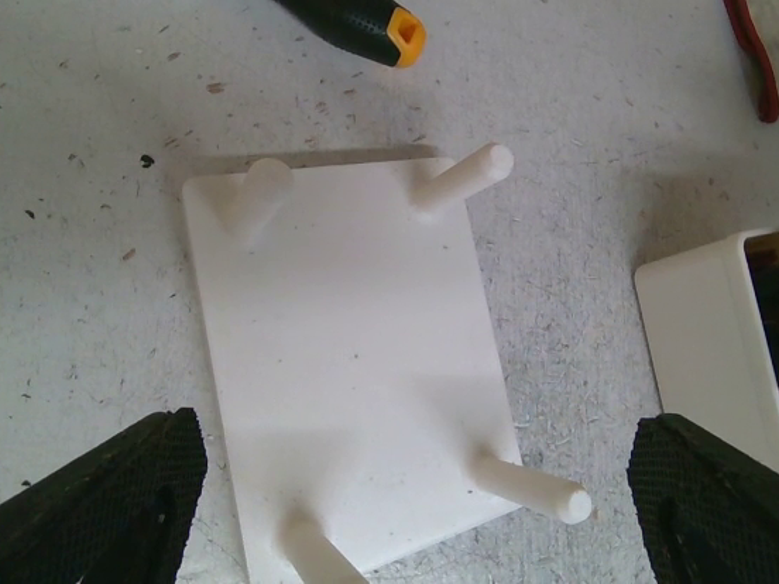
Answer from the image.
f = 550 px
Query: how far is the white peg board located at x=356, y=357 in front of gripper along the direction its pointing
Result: about 10.9 cm
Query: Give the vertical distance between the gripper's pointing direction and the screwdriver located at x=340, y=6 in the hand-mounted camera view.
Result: up 6.5 cm
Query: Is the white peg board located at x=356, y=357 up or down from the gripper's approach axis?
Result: down
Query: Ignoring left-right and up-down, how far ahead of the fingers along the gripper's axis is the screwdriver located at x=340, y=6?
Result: about 18.4 cm
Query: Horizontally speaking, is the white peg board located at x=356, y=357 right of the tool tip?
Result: no
